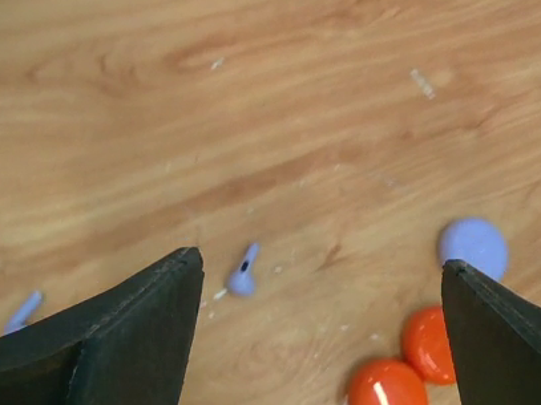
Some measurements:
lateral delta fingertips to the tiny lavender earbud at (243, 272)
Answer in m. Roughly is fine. Left by 0.05 m
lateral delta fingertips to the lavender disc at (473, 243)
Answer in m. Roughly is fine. Right by 0.10 m
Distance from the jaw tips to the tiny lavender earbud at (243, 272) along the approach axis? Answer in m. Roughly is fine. 0.08 m
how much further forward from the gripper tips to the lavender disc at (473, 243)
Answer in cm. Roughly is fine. 12 cm
